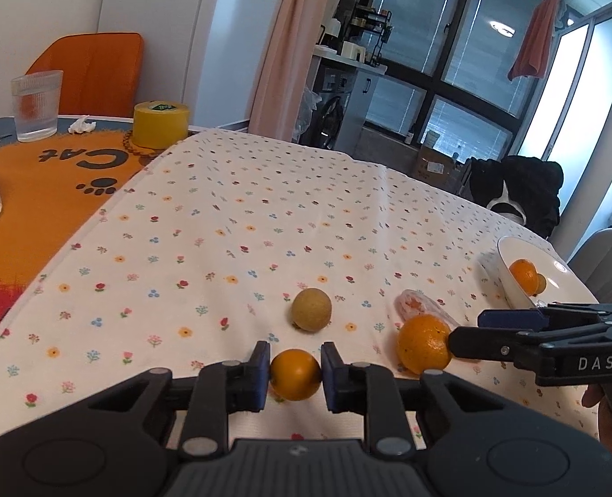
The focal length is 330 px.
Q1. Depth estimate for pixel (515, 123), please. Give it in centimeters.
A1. 218.0cm

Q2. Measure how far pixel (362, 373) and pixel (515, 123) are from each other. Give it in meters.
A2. 2.906m

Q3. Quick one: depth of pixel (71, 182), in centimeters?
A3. 27.8cm

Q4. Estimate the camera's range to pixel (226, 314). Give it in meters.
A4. 0.195m

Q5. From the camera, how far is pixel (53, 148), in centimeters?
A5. 33.5cm

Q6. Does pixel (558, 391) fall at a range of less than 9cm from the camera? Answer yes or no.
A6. no

